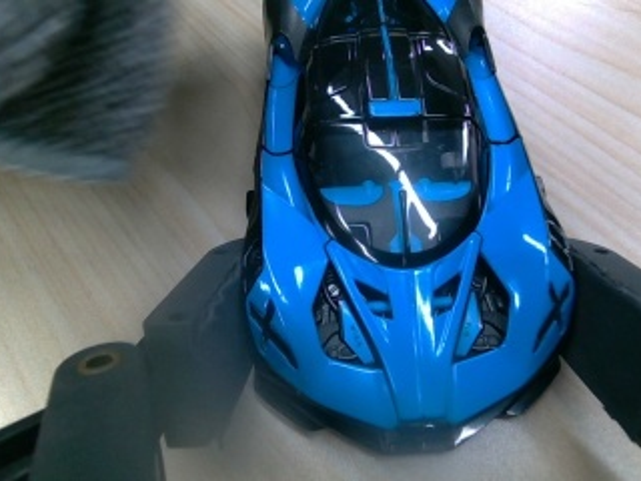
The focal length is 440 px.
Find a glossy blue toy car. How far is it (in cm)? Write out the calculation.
Location: (409, 279)
Endpoints: (249, 226), (557, 226)
Size in pixels = 557 - 249 = 308 px
True size: about 5.7 cm
Depth = focal length * true size / size in pixels = 440 * 5.7 / 308 = 8.1 cm
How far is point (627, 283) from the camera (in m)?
0.070
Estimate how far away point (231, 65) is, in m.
0.154
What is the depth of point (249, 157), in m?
0.133
